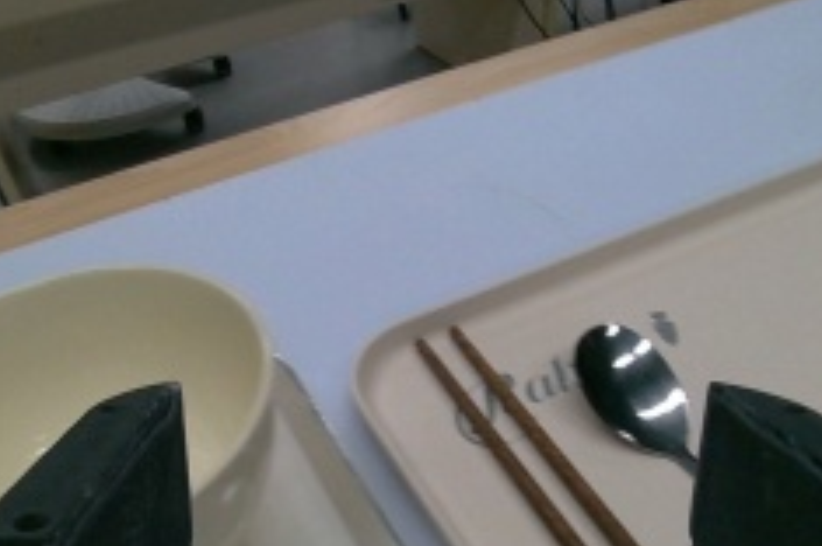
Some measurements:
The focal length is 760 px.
**Camera-to-metal spoon range, in millimetres? A rough figure will do.**
254 mm.

**Camera-to-bowl range, in millimetres? A rough figure will do.**
254 mm.

**The metal spoon: how long, in millimetres? A rough figure will do.**
49 mm.

**Could you tell me whether the metal spoon would fit into a gap 60 mm wide?**
Yes.

**Length of the straight line joining the metal spoon @ column 627, row 379 and the bowl @ column 110, row 330, in millimetres? A rough figure will do.**
174 mm.

